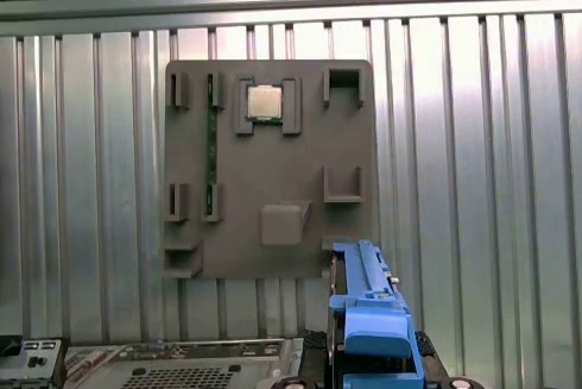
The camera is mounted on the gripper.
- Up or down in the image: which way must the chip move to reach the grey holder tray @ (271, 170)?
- Down.
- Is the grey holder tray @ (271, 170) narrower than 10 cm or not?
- Nope.
